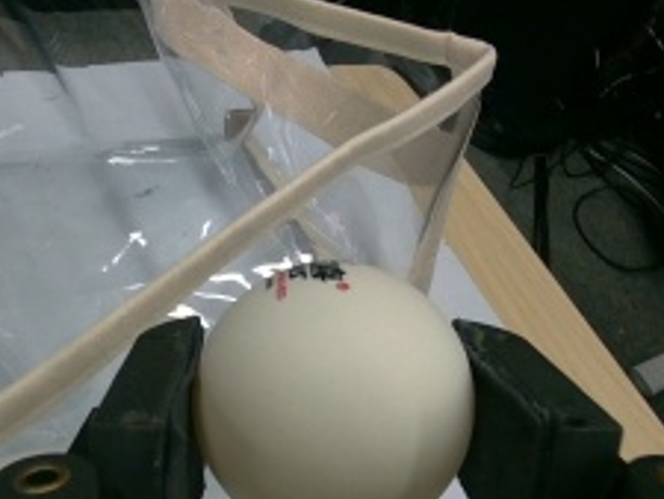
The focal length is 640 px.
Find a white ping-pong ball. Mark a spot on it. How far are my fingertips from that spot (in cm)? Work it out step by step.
Where the fingertips would meet: at (324, 370), depth ~ 11.2 cm
White ping-pong ball: at (332, 385), depth ~ 8.0 cm
Forward = object depth - fingertip depth = 8.0 - 11.2 = -3.2 cm
Right of the fingertips ~ -0.2 cm
Down from the fingertips ~ 0.0 cm
Distance = sqrt(forward**2 + right**2 + down**2) = sqrt((-3.2)**2 + (-0.2)**2 + 0.0**2) = 3.2 cm
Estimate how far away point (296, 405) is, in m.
0.080
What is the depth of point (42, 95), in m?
0.401
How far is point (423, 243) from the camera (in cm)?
27.6
